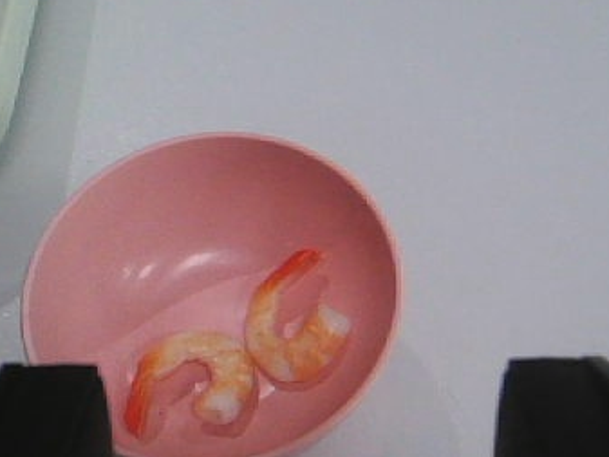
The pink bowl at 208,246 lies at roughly 38 centimetres from the camera.
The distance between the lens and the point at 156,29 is 46 centimetres.
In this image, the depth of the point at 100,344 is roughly 35 centimetres.
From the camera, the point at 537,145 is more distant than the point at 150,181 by 6 centimetres.
